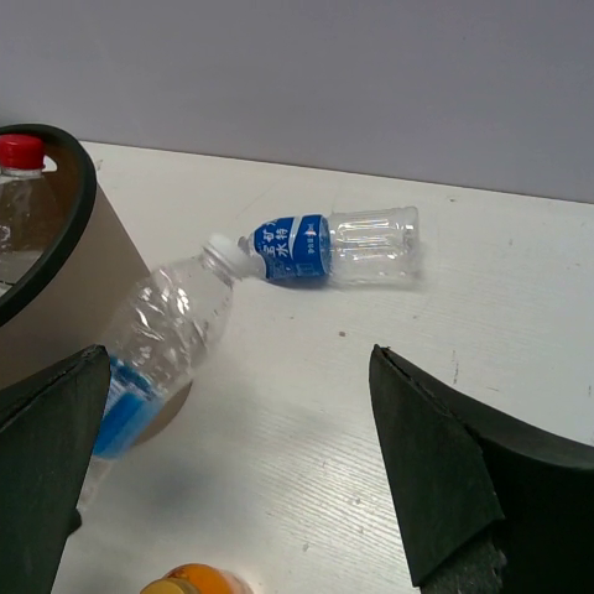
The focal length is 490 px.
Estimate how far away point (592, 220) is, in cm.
49.0
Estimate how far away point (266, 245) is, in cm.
49.6
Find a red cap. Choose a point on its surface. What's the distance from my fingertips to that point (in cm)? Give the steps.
Where the fingertips would meet: pixel (238, 358), depth ≈ 14.9 cm
Red cap: pixel (17, 151), depth ≈ 33.7 cm
Ahead = object depth − fingertip depth = 33.7 − 14.9 = 18.8 cm
Right of the fingertips ≈ -16.3 cm
Down from the fingertips ≈ -12.4 cm
Total distance = √(ahead² + right² + down²) = √(18.8² + (-16.3)² + (-12.4)²) = 27.8 cm
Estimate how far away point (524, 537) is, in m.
0.064
